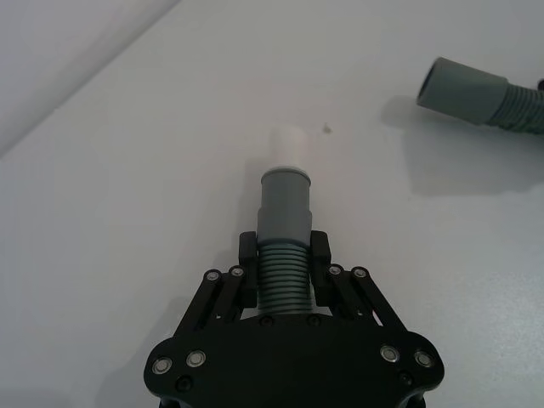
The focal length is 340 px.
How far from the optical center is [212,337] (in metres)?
0.107

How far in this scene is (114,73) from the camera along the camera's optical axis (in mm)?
221

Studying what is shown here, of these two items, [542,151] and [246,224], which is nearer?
[246,224]

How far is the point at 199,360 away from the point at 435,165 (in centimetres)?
17.6

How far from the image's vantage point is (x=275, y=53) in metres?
0.242

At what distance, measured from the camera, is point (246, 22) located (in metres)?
0.260

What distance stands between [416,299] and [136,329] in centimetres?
12.8

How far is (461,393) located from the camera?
5.43 inches

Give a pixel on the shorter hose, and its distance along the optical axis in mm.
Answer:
[285, 203], 164 mm

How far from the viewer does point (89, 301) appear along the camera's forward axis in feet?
0.481

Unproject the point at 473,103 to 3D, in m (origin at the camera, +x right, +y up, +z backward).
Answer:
(0.123, 0.062, -0.202)

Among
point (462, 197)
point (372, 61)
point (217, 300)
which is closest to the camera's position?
point (217, 300)

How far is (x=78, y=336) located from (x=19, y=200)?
3.13 inches

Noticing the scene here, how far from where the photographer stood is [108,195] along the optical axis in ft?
0.570

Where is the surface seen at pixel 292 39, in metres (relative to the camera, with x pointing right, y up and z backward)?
(0.016, 0.126, -0.253)

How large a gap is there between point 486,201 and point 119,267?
0.666 feet

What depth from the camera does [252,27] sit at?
0.257 meters

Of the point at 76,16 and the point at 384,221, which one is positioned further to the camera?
the point at 76,16
